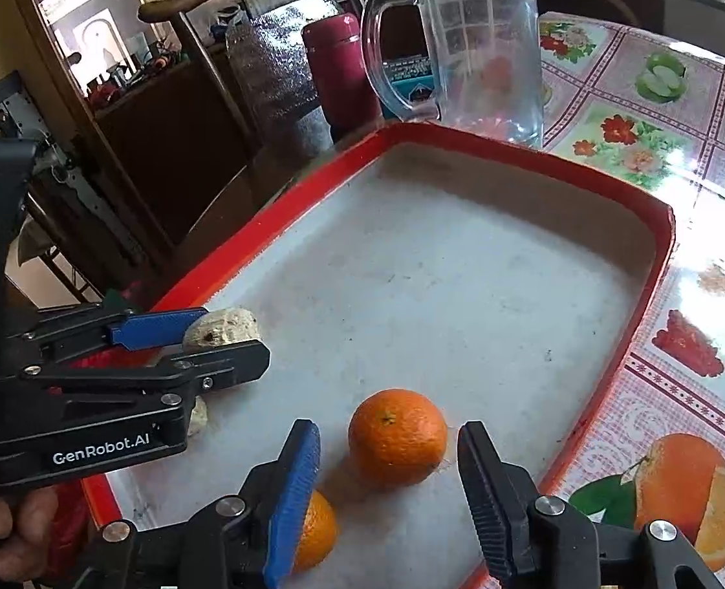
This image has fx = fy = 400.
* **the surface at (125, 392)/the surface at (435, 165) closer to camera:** The surface at (125, 392).
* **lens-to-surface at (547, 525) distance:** 6 centimeters.
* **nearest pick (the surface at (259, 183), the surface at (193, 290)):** The surface at (193, 290).
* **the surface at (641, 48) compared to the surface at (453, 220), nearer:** The surface at (453, 220).
